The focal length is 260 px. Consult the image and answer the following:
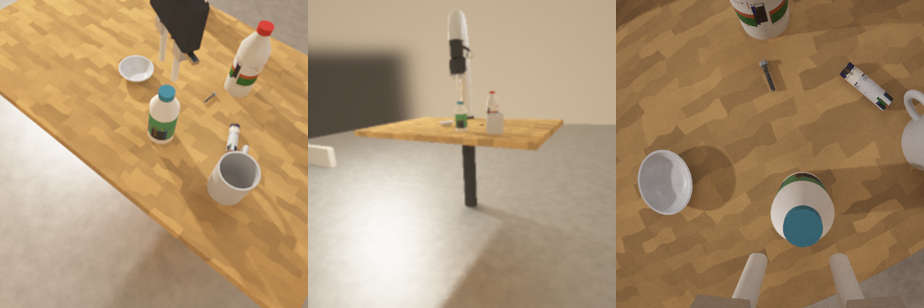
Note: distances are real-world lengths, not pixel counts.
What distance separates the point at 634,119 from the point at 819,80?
26.2cm

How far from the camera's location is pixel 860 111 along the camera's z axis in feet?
1.013

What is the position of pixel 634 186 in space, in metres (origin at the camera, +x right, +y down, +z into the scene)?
(-0.200, 0.046, 0.350)

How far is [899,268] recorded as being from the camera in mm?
901

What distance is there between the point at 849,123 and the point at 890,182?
93 millimetres

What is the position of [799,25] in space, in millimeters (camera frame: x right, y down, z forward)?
(35, -168, 314)

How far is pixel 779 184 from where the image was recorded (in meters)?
0.324

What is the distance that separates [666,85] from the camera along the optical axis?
33.8 centimetres

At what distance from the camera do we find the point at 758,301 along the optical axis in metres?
0.335

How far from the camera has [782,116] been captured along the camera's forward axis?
0.321 metres

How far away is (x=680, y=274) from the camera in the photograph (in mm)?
347

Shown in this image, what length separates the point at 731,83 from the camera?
327 mm

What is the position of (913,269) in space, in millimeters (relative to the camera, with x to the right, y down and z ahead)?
(579, 483, 894)

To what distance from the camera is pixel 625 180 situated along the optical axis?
352 millimetres
